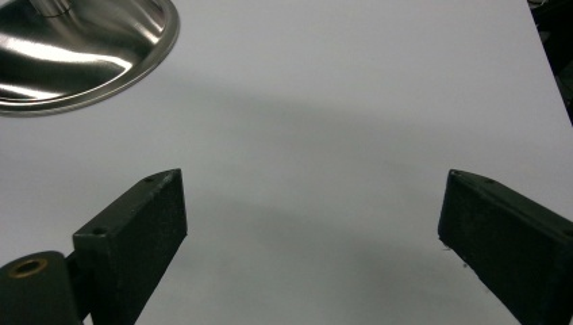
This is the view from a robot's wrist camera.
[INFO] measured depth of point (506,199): 2.6 in.
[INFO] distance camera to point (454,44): 7.8 in.
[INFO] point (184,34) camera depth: 7.9 in.
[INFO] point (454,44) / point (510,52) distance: 1.4 in.
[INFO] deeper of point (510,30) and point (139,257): Point (510,30).
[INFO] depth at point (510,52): 7.6 in.
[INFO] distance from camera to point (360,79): 7.0 in.
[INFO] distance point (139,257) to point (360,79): 6.1 in.
